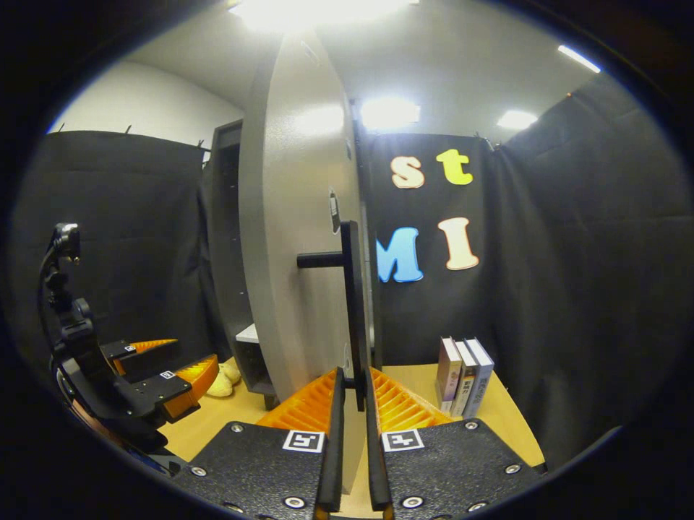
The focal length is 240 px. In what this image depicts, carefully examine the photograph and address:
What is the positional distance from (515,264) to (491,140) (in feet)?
2.678

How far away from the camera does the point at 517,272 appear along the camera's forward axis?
2.429 ft

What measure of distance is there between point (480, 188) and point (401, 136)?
0.481 m

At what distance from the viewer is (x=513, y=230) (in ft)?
2.586

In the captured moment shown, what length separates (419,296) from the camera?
748mm

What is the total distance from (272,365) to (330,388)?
0.114 ft

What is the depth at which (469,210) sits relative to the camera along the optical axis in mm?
830

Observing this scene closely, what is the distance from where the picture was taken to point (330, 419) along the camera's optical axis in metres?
0.072

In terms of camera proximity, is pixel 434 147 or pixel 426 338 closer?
pixel 426 338

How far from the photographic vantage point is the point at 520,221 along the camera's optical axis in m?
0.788

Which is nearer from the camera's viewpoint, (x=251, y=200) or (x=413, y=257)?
(x=251, y=200)

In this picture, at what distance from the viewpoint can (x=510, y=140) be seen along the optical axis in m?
0.825

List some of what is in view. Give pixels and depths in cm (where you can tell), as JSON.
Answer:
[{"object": "wooden table", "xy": [510, 419]}, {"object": "pale plush toy", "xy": [221, 384]}, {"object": "black vertical door handle", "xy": [356, 303], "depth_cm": 12.1}]

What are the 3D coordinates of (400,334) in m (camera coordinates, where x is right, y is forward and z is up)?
(0.177, 0.717, -0.280)

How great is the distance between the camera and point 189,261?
653 millimetres

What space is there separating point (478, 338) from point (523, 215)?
0.631 meters

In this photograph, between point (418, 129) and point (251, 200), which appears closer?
point (251, 200)

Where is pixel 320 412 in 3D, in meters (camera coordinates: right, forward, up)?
(-0.012, 0.079, -0.075)
